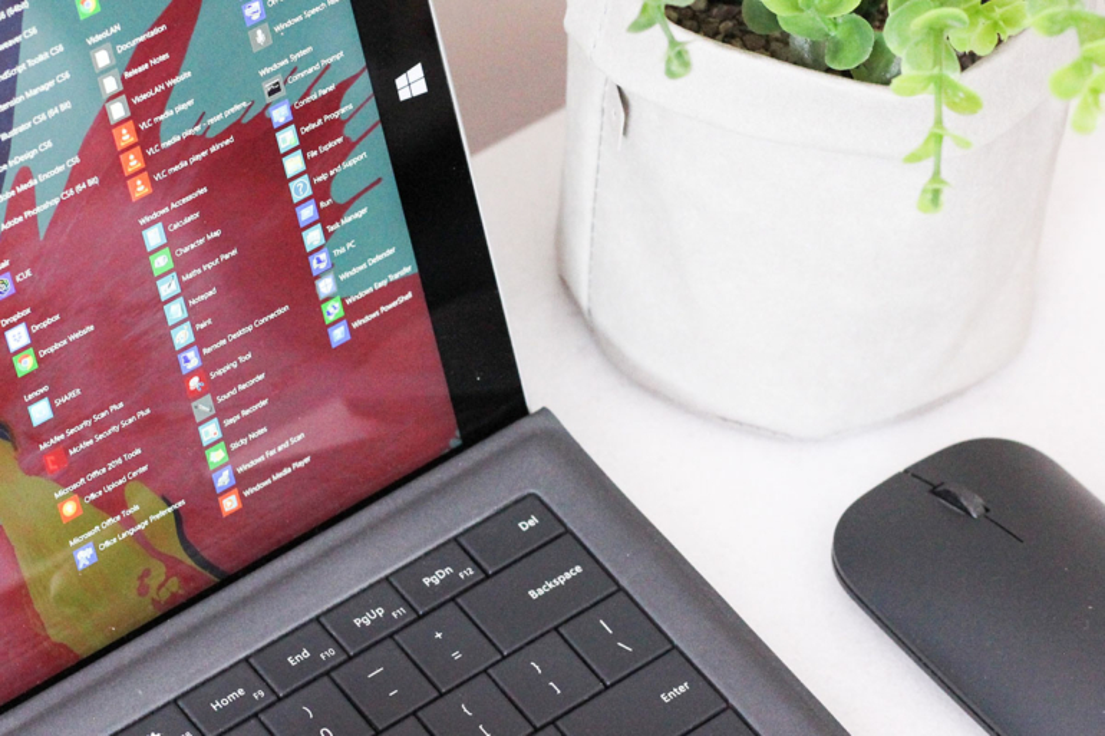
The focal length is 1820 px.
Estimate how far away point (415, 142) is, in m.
0.63
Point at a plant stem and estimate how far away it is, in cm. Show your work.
Pixel: (939, 108)
Opposite edges: (939, 36), (939, 180)
Size in pixels = 180 - 36 = 144 px
True size ≈ 4.2 cm
Depth = focal length * true size / size in pixels = 1820 * 4.2 / 144 = 53.1 cm
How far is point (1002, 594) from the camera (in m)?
0.64
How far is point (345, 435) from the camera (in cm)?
66.8
